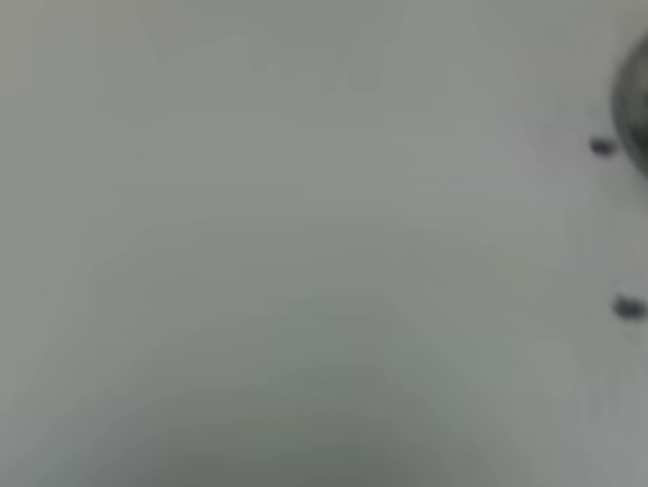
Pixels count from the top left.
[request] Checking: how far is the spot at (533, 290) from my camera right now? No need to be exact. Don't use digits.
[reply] eighteen inches
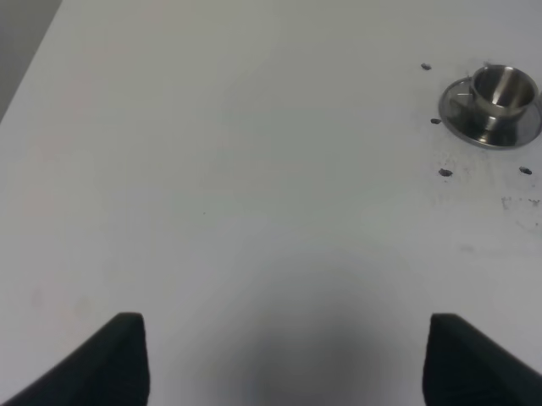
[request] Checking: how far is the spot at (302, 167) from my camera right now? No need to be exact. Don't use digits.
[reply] eighteen inches
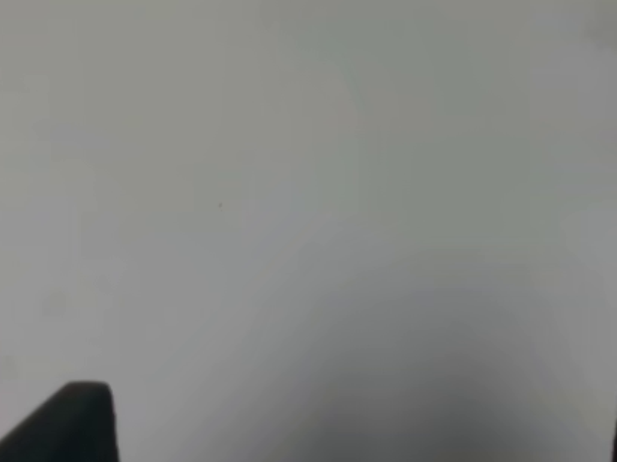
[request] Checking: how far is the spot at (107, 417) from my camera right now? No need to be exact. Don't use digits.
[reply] five inches
